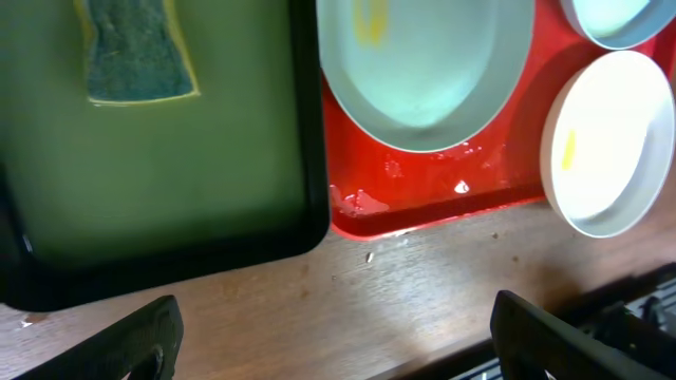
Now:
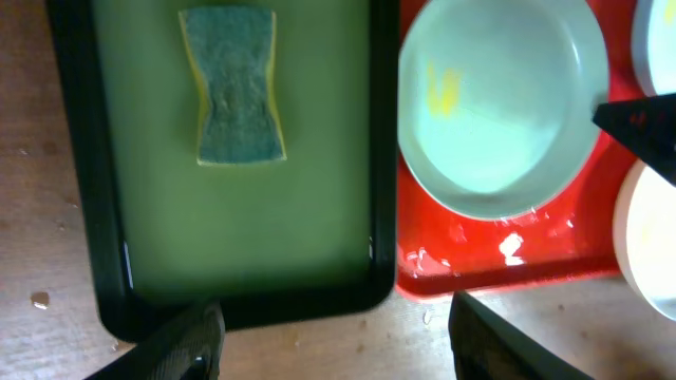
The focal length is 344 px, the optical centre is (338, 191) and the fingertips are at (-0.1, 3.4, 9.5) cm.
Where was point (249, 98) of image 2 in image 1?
[141, 20]
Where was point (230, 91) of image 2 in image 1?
[115, 10]
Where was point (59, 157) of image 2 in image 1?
out of view
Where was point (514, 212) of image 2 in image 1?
[449, 144]
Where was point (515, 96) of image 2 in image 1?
[444, 22]
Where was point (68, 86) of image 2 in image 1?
out of view
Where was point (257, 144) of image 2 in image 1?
[159, 76]
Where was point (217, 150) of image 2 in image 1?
[110, 84]
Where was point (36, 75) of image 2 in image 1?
out of view
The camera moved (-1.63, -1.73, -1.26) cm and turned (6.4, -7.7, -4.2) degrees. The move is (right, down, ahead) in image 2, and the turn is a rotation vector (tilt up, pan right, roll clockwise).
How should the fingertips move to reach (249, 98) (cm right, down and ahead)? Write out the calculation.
In image 1: (141, 20)
Lens distortion: small
With the camera's turn undone = (141, 20) rotated by (-6.4, 7.7, 4.2) degrees = (216, 63)
Disparity in y = 63 - 98 = -35 px
Pixels from centre = 63 - 191 = -128 px
Depth = (focal length * move down - pixels from centre * move ahead) / disparity = (344 * (-1.73) - (-128) * (-1.26)) / (-35) = (-595.12 - 161.28) / (-35) = -756.4 / (-35) = 21.6 cm
Right of the camera = (x - centre x) * depth / focal length = (249 - 338) * 21.6 / 344 = -5.6 cm
Down from the camera = (y - centre y) * depth / focal length = (98 - 191) * 21.6 / 344 = -5.8 cm
From the fingertips = (right, down, depth) - fingertips = (-5.6, -5.8, 21.6) - (-0.1, 3.4, 9.5) = (-5.5, -9.2, 12.1) cm
Between the fingers? no
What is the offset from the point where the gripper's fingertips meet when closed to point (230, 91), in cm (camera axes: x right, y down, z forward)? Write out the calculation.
In image 1: (115, 10)
Lens distortion: small
With the camera's turn undone = (115, 10) rotated by (-6.4, 7.7, 4.2) degrees = (195, 55)
Disparity in y = 55 - 91 = -36 px
Pixels from centre = 55 - 191 = -136 px
Depth = (focal length * move down - pixels from centre * move ahead) / disparity = (344 * (-1.73) - (-136) * (-1.26)) / (-36) = (-595.12 - 171.36) / (-36) = -766.48 / (-36) = 21.3 cm
Right of the camera = (x - centre x) * depth / focal length = (230 - 338) * 21.3 / 344 = -6.7 cm
Down from the camera = (y - centre y) * depth / focal length = (91 - 191) * 21.3 / 344 = -6.2 cm
From the fingertips = (right, down, depth) - fingertips = (-6.7, -6.2, 21.3) - (-0.1, 3.4, 9.5) = (-6.6, -9.6, 11.8) cm
Between the fingers? no
